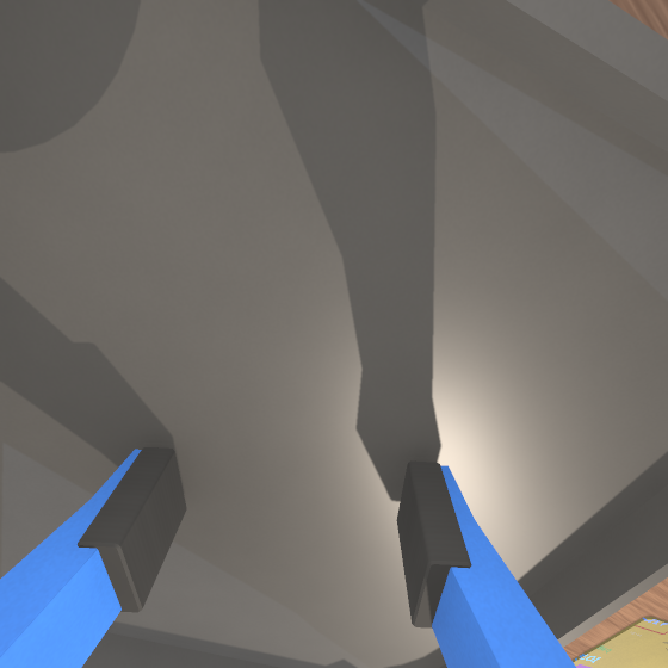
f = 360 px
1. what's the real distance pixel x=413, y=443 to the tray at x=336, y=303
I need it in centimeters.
Approx. 5 cm.
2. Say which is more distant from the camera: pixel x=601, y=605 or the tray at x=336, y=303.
Pixel x=601, y=605.
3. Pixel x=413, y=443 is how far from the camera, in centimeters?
Approx. 10 cm.
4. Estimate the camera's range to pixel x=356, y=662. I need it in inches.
Approx. 6 in.
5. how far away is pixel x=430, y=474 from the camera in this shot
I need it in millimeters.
Approx. 93 mm.
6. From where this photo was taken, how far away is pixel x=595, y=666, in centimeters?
Approx. 16 cm.
